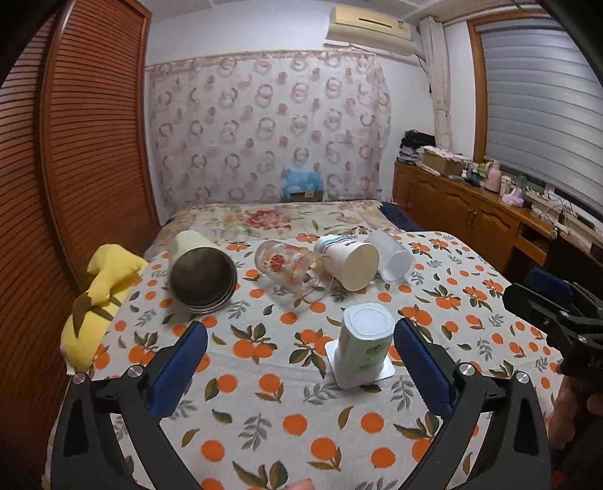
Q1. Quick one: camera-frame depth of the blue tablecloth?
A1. No blue tablecloth visible.

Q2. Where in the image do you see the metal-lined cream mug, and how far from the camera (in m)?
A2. x=199, y=273, 0.313m

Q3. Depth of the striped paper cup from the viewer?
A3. About 0.297m.

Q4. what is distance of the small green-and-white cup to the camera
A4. About 0.166m.

